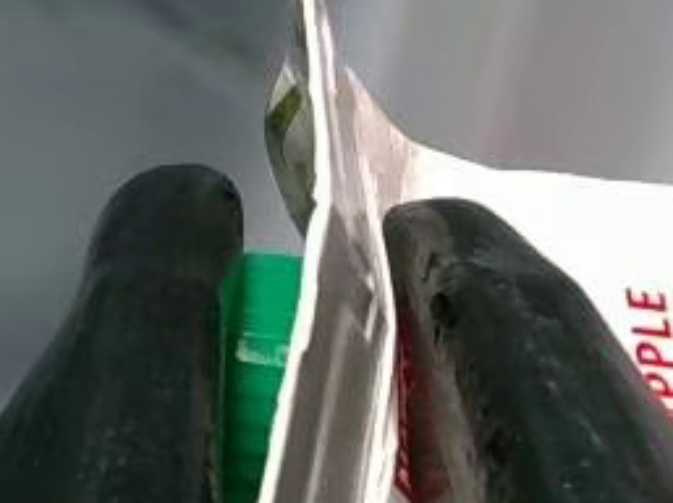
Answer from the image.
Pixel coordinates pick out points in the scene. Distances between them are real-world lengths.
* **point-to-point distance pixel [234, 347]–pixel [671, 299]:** 6.8 centimeters.
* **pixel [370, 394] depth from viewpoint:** 9.1 centimeters.
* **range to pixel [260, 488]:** 8.2 centimeters.
